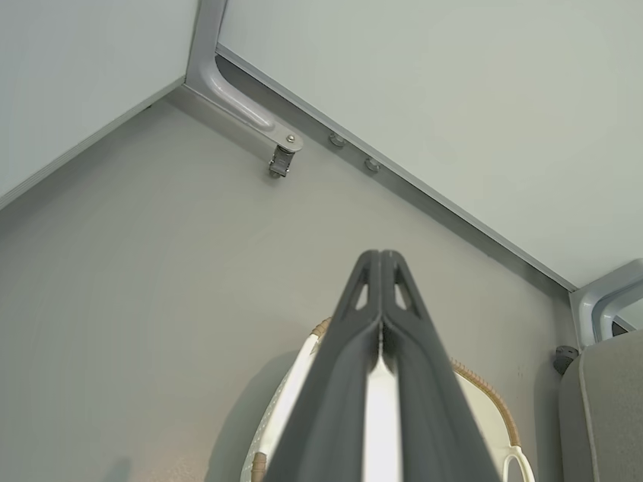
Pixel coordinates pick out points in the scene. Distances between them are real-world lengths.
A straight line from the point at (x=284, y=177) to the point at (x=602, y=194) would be 0.598 m long.
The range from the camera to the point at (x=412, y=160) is 0.725 m.
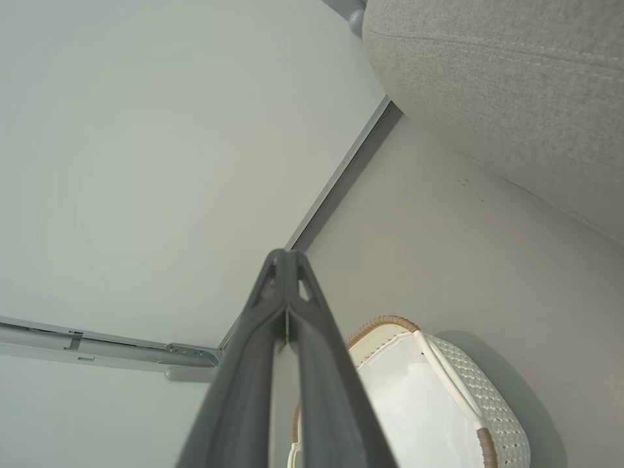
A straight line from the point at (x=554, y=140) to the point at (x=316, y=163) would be 0.567 m long.
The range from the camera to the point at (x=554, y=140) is 0.207 m.
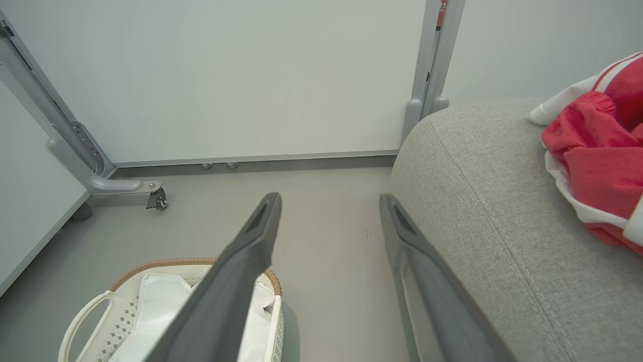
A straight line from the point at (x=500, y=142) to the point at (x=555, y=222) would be 0.120 m long.
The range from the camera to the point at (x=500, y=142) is 0.290 m.
